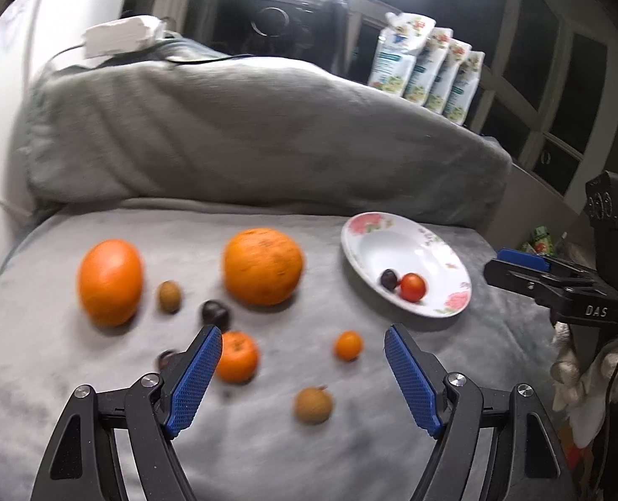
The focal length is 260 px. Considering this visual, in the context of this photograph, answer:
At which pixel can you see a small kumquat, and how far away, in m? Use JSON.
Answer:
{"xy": [347, 345], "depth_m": 0.196}

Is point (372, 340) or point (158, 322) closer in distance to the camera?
point (158, 322)

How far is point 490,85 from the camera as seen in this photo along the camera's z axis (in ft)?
3.157

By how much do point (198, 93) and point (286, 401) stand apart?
301 millimetres

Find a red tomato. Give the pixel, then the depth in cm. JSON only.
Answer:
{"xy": [413, 287], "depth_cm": 26.1}

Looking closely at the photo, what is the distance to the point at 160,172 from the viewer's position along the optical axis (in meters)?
0.273

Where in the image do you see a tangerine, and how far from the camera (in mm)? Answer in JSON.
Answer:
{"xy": [238, 357], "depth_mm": 160}

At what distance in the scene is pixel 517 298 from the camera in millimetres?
332

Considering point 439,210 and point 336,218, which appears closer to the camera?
point 336,218

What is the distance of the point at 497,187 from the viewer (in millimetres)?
424

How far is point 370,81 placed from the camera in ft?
1.521

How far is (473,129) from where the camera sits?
1.160m

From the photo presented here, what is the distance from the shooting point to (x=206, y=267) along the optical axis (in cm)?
24.8

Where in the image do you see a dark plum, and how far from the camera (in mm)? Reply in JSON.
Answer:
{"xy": [389, 279], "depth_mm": 268}

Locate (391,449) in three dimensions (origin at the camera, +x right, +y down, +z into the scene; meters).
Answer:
(0.063, 0.148, 0.144)

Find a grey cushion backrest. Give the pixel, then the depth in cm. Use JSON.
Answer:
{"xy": [246, 139], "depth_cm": 27.1}

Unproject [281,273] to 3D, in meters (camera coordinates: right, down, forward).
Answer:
(-0.023, 0.019, 0.209)

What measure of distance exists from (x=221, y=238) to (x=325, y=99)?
201mm

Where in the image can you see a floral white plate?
[359, 253]

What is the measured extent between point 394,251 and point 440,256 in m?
0.070

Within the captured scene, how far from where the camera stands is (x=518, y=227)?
1.870 feet

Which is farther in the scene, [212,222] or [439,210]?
[439,210]

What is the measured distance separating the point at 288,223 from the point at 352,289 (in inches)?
4.87
